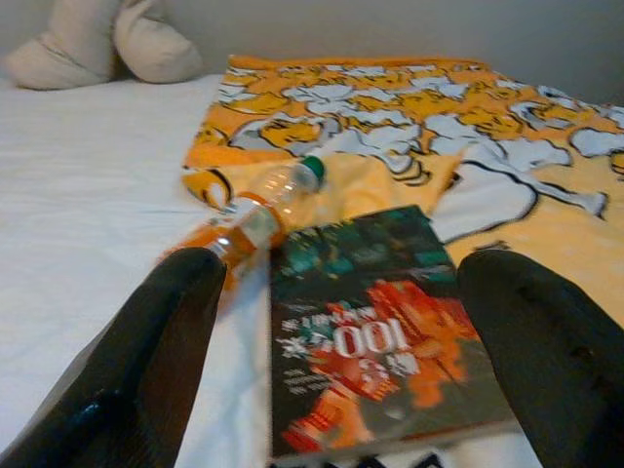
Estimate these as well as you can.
Input: what is distance of point <410, 131> to the camera
[A] 1053 mm
[B] 638 mm
[C] 1739 mm
Output: B
Input: Quick one: depth of point <568, 229>?
[A] 290 mm
[B] 444 mm
Output: A
Input: I'd like the distance from the camera to point <330, 197>.
[A] 117 mm
[B] 211 mm
[C] 678 mm
[D] 378 mm
Output: D
Input: Give me the depth of point <373, 181>.
[A] 50 mm
[B] 407 mm
[C] 101 mm
[D] 203 mm
Output: B
Input: what is distance of point <54, 96> to the camera
[A] 1337 mm
[B] 875 mm
[C] 573 mm
[D] 375 mm
Output: B
Input: Between point <256, 210> and point <54, 96>, what's the distance?
[A] 2272 mm
[B] 833 mm
[C] 1376 mm
[D] 3753 mm
Output: B
